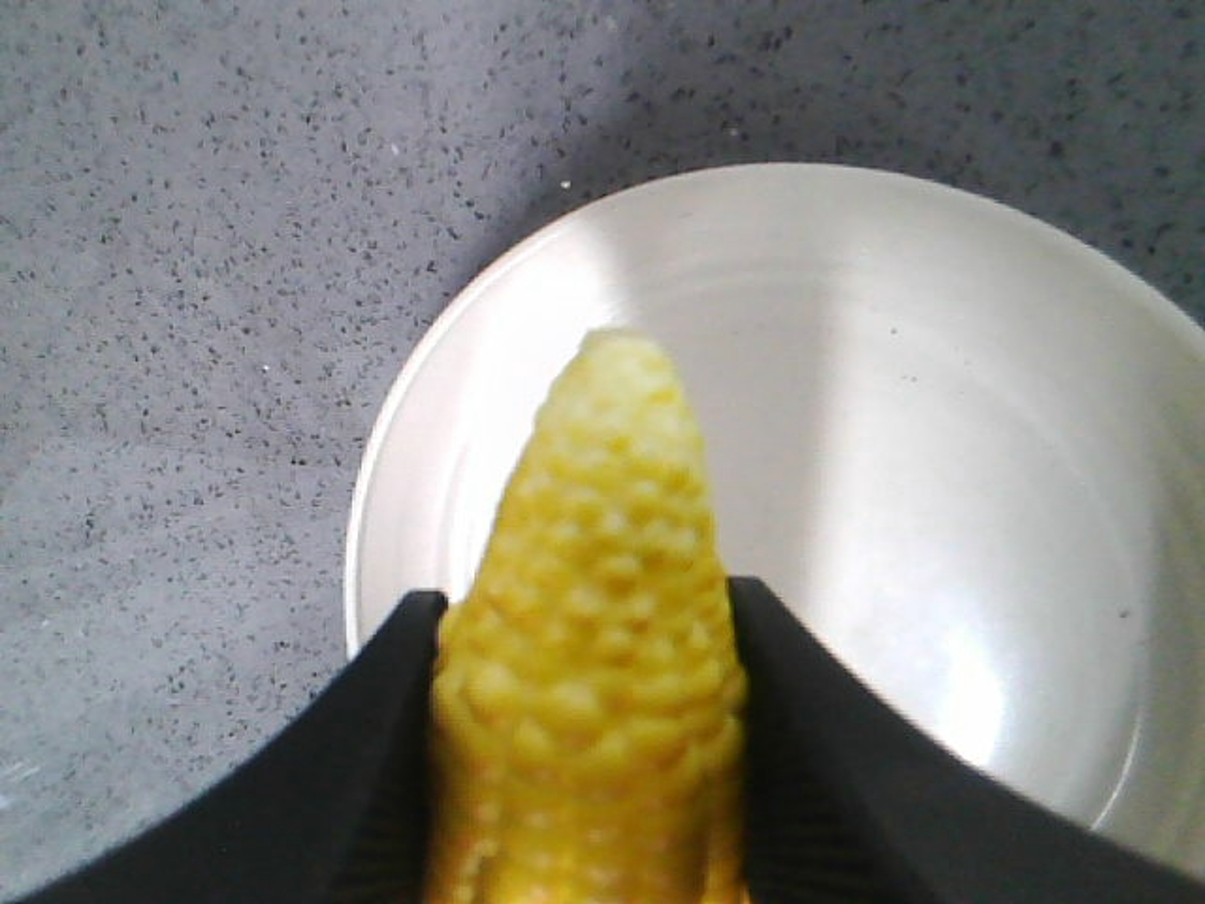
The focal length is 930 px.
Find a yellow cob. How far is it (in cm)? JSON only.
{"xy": [588, 739], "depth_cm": 8.6}
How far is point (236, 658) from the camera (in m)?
0.26
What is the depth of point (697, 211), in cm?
16.6
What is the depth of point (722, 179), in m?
0.16
